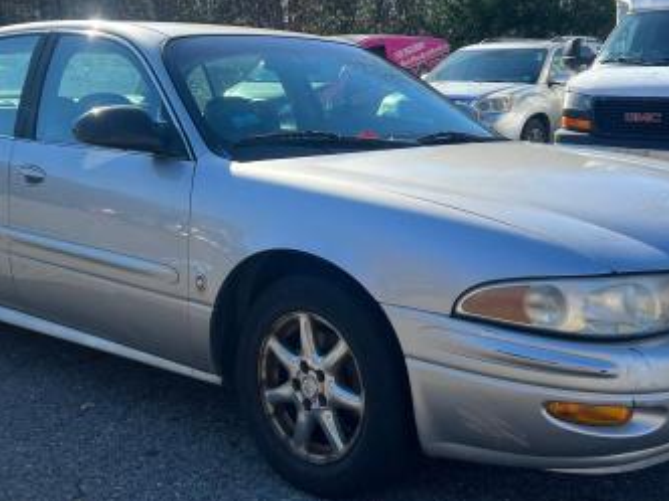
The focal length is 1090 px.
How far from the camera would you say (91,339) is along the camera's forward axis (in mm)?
4403

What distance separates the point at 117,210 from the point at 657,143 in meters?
6.95

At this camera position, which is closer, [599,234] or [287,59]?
[599,234]

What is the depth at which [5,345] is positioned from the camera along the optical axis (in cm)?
540

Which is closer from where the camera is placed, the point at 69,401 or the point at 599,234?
the point at 599,234

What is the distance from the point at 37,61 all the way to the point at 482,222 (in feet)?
8.16

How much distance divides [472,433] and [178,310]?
1.27 m

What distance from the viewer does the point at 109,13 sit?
90.8 ft

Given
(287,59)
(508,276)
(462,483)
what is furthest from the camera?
(287,59)

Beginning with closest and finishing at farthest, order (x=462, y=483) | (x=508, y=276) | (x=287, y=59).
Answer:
1. (x=508, y=276)
2. (x=462, y=483)
3. (x=287, y=59)

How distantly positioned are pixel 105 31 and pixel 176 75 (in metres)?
0.58

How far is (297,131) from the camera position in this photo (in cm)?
418

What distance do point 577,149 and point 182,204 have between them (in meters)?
1.75

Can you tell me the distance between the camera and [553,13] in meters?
22.9

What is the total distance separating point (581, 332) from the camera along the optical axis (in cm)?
299

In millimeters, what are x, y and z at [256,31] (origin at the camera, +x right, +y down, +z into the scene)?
(-356, -1009, 4983)

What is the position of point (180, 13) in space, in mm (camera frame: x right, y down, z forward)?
(-3723, -5750, 26253)

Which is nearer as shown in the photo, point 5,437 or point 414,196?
point 414,196

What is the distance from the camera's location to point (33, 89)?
4728 mm

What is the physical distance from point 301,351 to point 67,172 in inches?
55.1

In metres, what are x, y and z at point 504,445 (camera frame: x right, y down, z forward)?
(0.49, 0.56, 3.13)

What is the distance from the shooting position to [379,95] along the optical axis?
468 cm

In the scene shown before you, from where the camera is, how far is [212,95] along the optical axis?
13.8 feet
